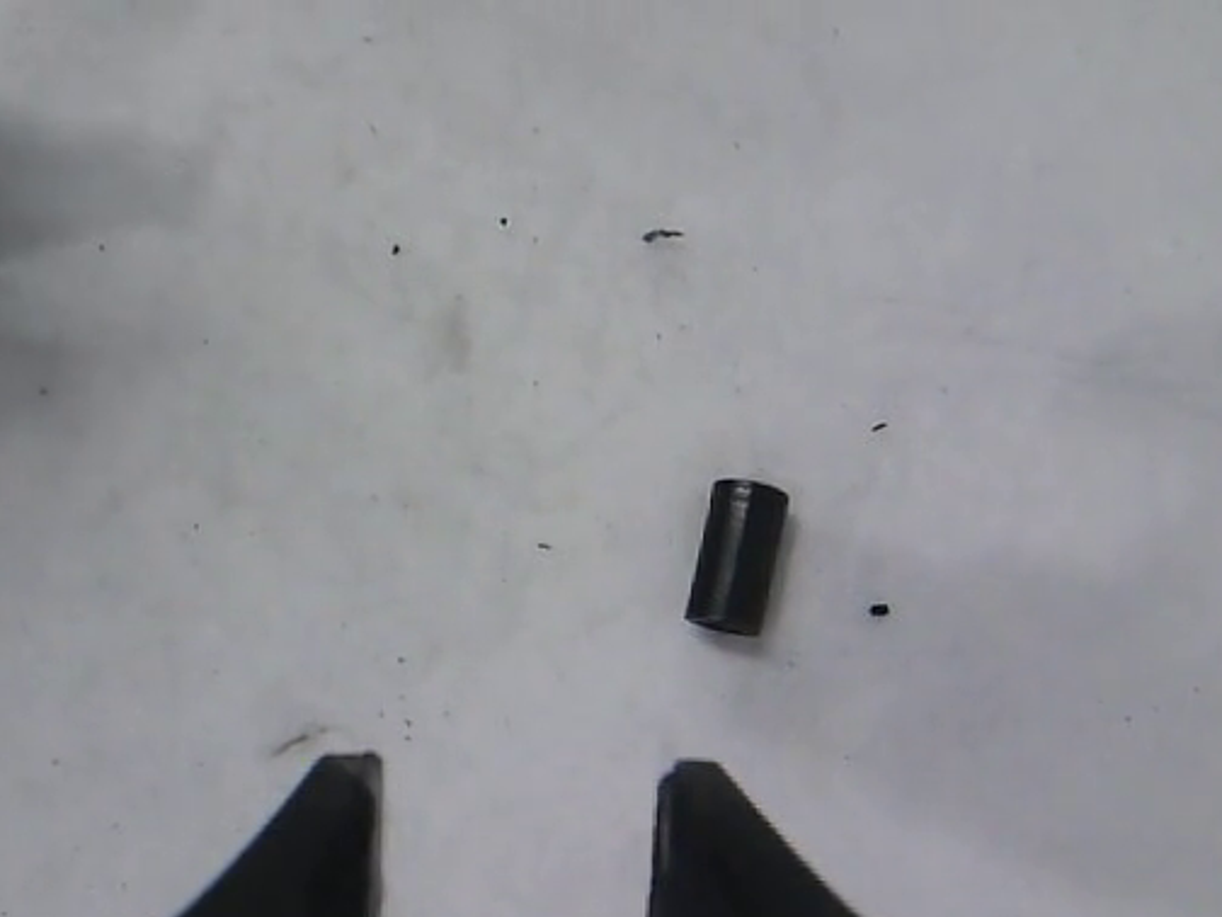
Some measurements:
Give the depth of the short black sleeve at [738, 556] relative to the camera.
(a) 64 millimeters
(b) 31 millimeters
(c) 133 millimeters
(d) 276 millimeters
d
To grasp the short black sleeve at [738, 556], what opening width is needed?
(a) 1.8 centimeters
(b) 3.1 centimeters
a
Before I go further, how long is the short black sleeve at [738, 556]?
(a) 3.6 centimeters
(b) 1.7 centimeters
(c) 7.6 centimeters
a
